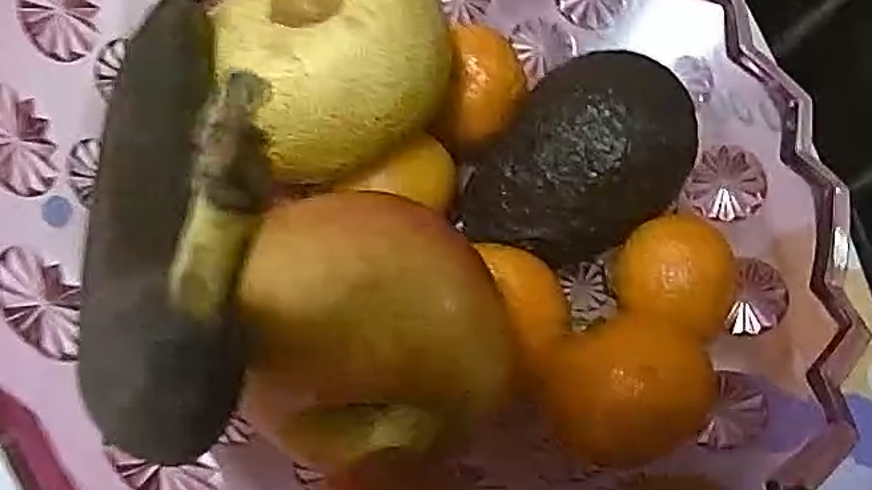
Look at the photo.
The estimated width of the dark avocado at column 594, row 159 is 4.9 centimetres.
